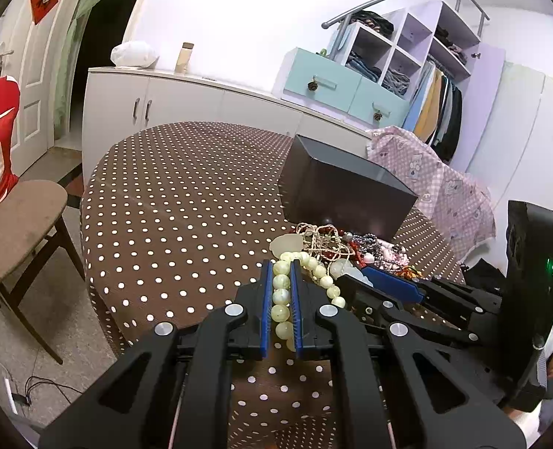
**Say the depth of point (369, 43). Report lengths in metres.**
0.944m.

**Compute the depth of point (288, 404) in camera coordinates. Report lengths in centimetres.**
8.6cm.

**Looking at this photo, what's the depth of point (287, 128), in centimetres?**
99.4cm.

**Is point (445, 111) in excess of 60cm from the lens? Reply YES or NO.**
YES.

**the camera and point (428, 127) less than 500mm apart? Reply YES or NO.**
NO.

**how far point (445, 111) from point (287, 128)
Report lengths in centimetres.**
104.9cm.

